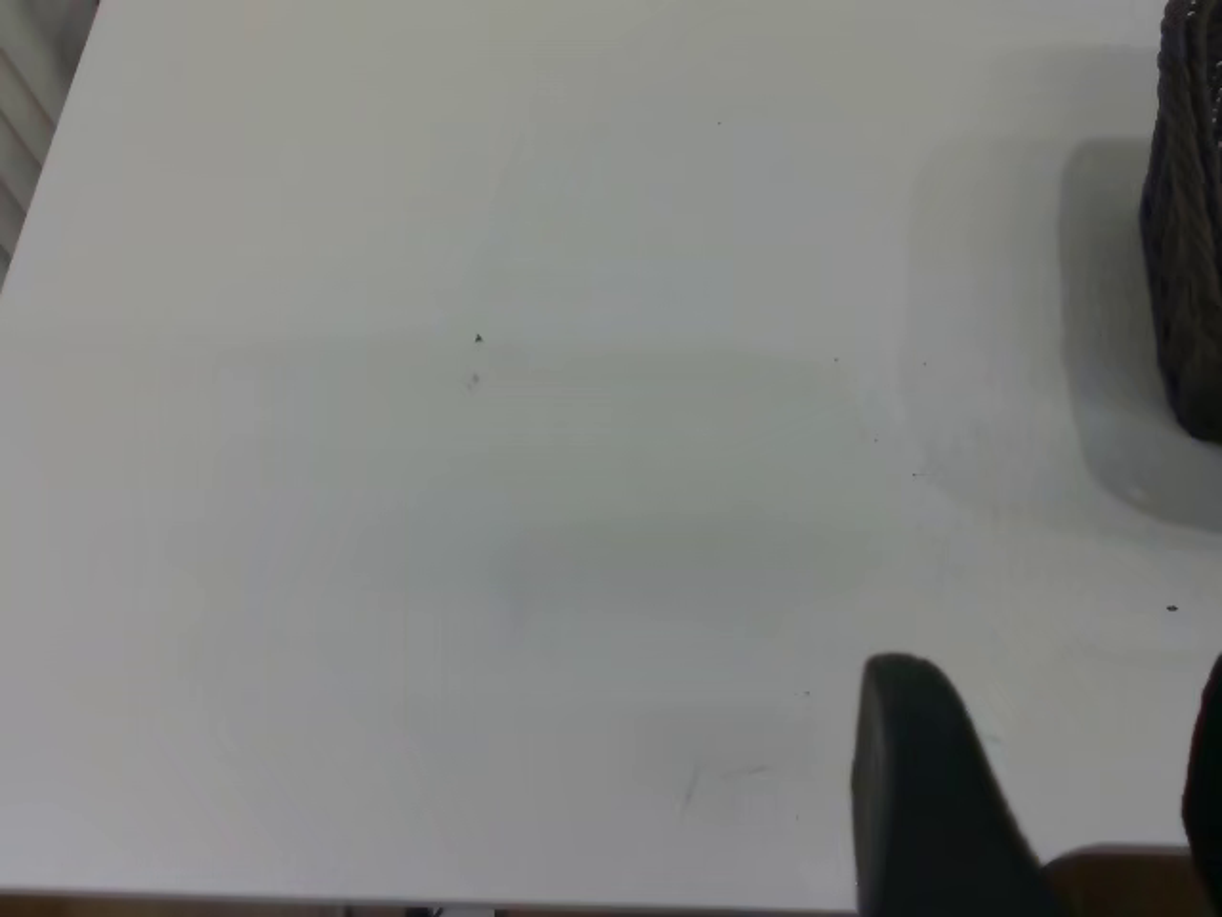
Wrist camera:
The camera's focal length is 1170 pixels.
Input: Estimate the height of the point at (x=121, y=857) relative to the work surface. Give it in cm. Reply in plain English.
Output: It's 0.0 centimetres up.
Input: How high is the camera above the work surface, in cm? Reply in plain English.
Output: The camera is at 42.9 centimetres.
